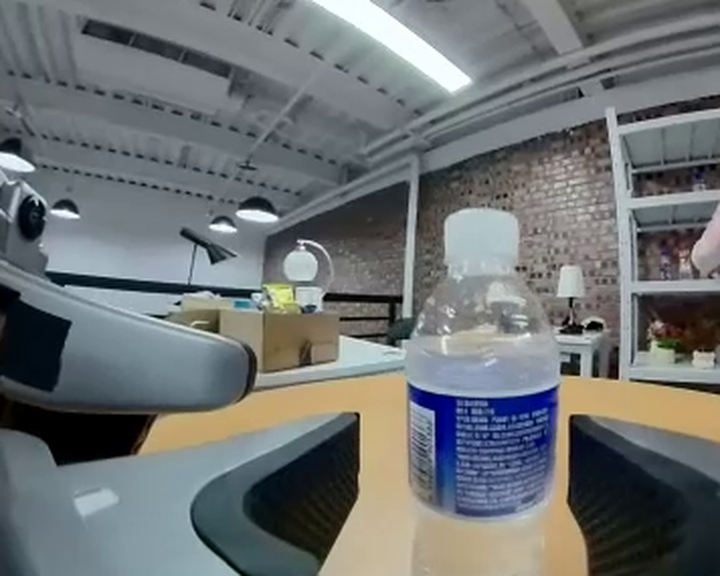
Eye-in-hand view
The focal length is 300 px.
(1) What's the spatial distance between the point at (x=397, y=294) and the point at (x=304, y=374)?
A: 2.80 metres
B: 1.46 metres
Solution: A: 2.80 metres
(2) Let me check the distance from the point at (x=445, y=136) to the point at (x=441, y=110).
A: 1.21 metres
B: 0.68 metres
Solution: B: 0.68 metres
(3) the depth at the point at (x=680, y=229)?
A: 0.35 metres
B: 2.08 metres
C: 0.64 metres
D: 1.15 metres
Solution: D: 1.15 metres
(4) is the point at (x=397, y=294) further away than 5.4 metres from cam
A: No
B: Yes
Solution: A: No
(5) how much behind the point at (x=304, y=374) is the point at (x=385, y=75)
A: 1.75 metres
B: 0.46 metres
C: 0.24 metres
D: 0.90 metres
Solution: A: 1.75 metres
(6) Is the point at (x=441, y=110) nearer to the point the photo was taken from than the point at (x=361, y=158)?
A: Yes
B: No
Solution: A: Yes
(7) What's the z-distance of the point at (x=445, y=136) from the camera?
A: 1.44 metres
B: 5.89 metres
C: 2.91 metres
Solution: C: 2.91 metres
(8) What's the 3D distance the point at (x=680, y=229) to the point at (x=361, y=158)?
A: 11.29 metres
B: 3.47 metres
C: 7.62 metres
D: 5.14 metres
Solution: B: 3.47 metres
